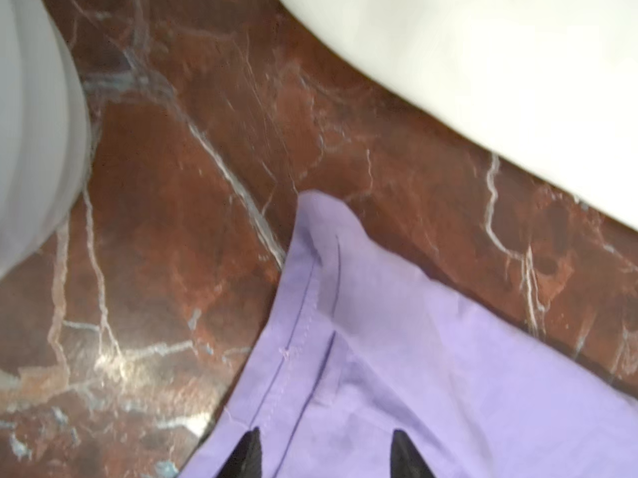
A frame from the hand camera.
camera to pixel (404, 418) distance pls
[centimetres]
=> 16.1 centimetres.
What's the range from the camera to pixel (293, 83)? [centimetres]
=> 13.7 centimetres.
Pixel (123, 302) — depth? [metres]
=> 0.132 metres.
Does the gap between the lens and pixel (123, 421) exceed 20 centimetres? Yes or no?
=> No.
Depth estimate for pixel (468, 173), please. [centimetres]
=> 15.6 centimetres.
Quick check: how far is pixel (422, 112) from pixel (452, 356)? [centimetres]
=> 10.8 centimetres.
